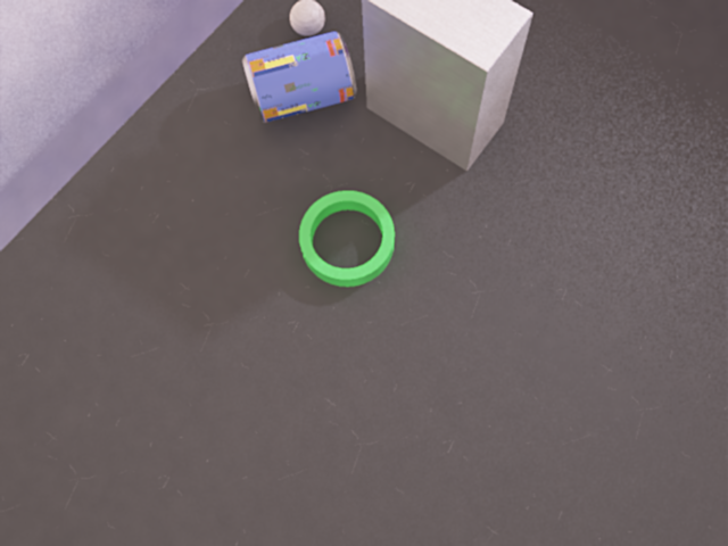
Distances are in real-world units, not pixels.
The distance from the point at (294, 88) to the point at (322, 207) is 129 mm.
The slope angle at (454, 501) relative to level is 0 deg.
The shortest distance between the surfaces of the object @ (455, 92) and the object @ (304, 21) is 98 mm.
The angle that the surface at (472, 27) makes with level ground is 0 deg.
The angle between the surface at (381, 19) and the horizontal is 90 deg.
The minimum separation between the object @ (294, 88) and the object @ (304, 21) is 29 mm.
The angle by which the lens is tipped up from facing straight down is 18 deg.
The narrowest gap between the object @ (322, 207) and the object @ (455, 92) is 93 mm.
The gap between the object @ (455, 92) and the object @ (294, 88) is 11 mm.
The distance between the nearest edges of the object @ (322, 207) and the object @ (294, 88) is 101 mm.
